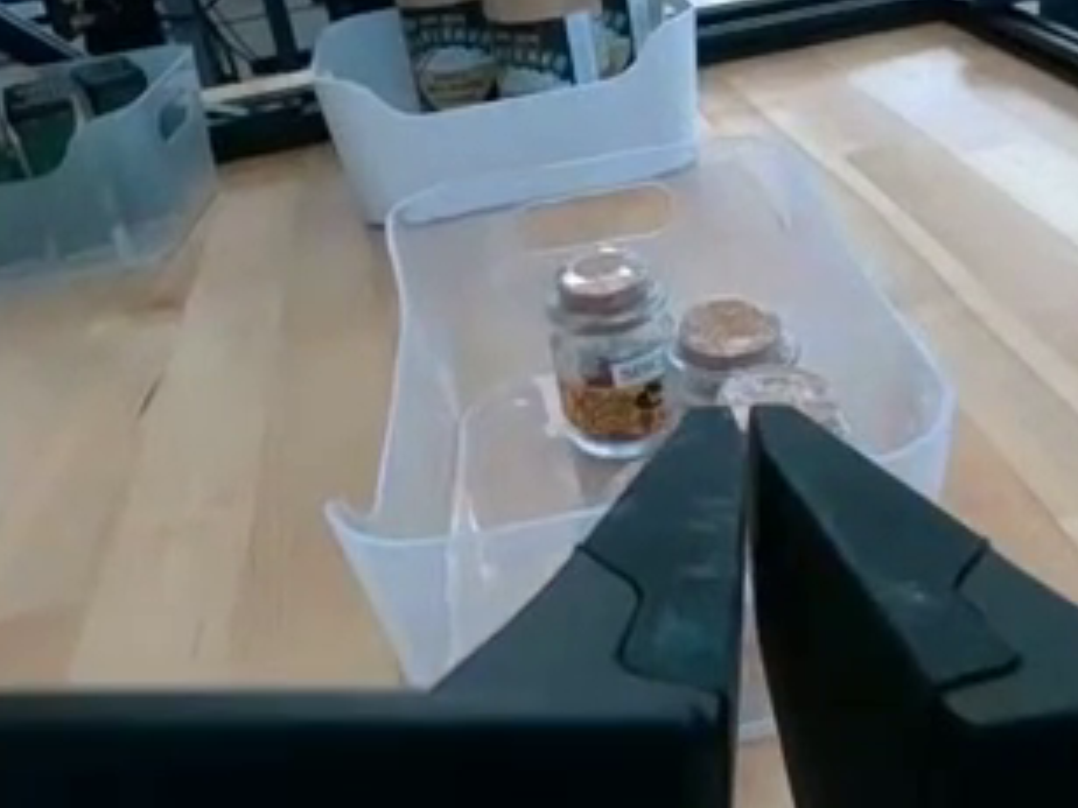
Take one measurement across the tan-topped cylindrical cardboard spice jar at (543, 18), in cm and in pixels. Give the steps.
Real span ≈ 5.7 cm
Opposite edges: (493, 28), (599, 7)
Apparent span = sqrt((599 - 493)^2 + (28 - 7)^2) = 108 px
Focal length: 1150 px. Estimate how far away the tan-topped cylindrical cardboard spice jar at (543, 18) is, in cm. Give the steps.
Distance = focal length * real span / apparent span = 1150 * 5.7 / 108 = 60.7 cm
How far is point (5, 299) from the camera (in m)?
0.561
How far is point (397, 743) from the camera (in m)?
0.036
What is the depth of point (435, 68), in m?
0.615
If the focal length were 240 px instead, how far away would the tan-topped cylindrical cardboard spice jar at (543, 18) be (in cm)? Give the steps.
Distance = focal length * real span / apparent span = 240 * 5.7 / 108 = 12.7 cm
